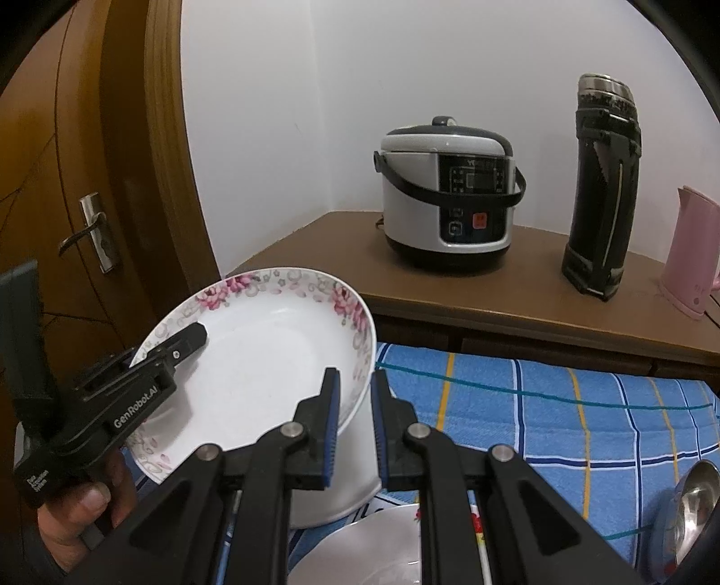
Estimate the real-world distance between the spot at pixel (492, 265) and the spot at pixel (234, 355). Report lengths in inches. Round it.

15 inches

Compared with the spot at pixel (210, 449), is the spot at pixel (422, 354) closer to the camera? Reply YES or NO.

NO

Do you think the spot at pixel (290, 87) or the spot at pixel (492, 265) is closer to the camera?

the spot at pixel (492, 265)

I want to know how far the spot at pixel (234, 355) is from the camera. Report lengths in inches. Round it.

7 inches

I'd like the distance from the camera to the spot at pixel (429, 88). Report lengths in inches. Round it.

18 inches

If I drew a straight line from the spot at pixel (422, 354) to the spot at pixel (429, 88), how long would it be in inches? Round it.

23 inches

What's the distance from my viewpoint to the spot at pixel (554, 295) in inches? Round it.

12 inches

